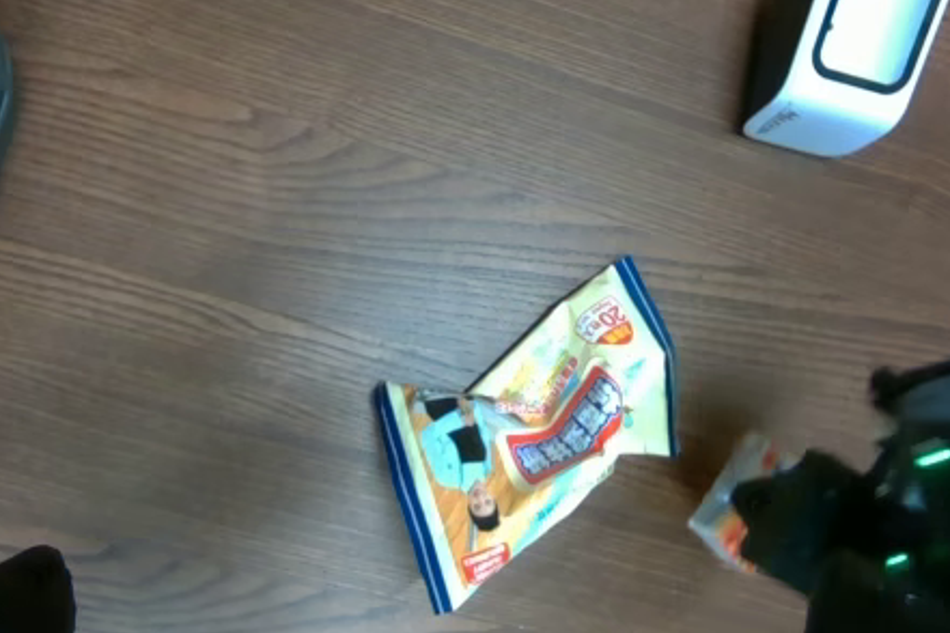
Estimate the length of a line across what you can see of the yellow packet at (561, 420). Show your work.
Real size: about 19.6 cm
Endpoints: (401, 505), (672, 363)
Size in the image = sqrt((672 - 401)^2 + (505 - 363)^2) = 306 px
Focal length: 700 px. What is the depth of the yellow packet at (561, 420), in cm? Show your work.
Distance = focal length * real size / size in the image = 700 * 19.6 / 306 = 44.8 cm
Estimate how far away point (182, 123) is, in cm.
43.9
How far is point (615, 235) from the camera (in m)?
0.486
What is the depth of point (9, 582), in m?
0.083
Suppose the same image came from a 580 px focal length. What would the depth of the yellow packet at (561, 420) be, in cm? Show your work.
Distance = focal length * real size / size in the image = 580 * 19.6 / 306 = 37.2 cm
